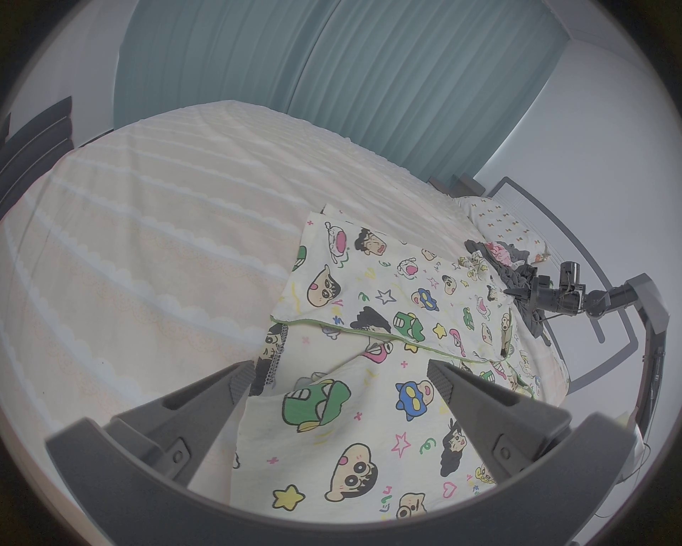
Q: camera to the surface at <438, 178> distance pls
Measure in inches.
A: 59 inches
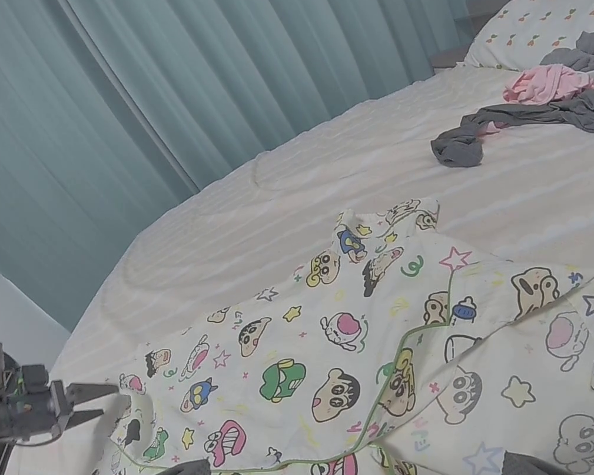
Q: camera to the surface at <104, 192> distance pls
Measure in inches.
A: 64 inches
